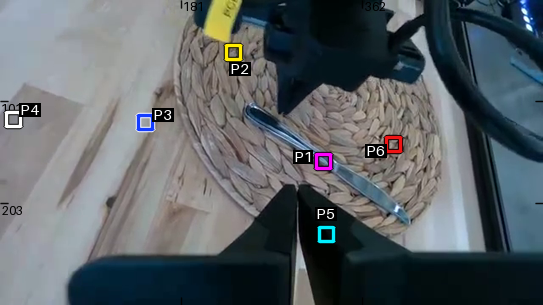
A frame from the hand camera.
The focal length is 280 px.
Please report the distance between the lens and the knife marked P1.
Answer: 0.288 m
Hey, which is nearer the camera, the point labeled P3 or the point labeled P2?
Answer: the point labeled P3
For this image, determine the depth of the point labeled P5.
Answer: 0.069 m
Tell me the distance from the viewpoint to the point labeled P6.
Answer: 0.342 m
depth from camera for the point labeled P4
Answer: 0.197 m
